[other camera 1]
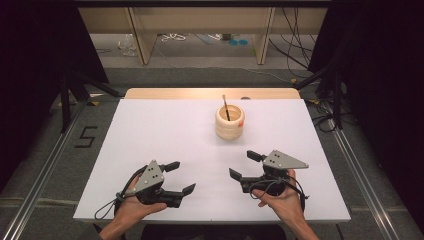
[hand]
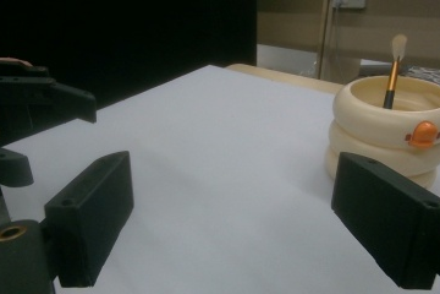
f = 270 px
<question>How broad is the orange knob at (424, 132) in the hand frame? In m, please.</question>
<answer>0.018 metres</answer>
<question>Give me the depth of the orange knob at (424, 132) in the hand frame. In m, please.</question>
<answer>0.208 metres</answer>
